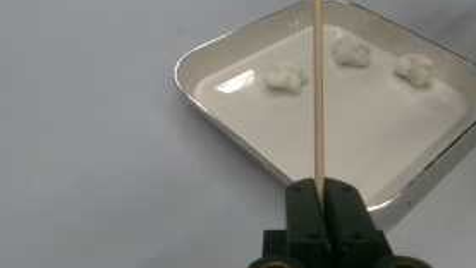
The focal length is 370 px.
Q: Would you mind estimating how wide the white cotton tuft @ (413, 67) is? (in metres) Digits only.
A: 0.021
